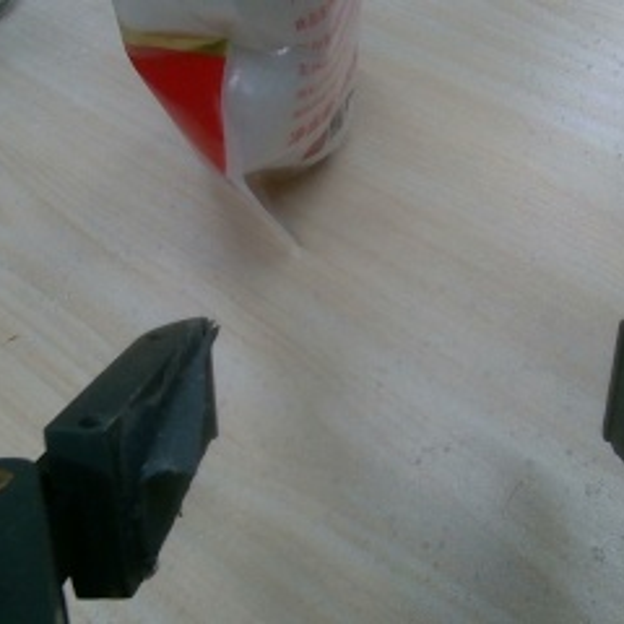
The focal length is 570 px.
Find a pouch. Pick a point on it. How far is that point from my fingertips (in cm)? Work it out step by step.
Where the fingertips would meet: pixel (402, 344), depth ≈ 11.2 cm
Pouch: pixel (250, 79), depth ≈ 12.1 cm
Ahead = object depth - fingertip depth = 12.1 - 11.2 = 0.9 cm
Right of the fingertips ≈ -3.2 cm
Down from the fingertips ≈ -5.6 cm
Distance = sqrt(ahead^2 + right^2 + down^2) = sqrt(0.9^2 + (-3.2)^2 + (-5.6)^2) = 6.5 cm
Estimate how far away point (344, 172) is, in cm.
17.7
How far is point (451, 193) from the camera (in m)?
0.172
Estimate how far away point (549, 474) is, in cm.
12.9
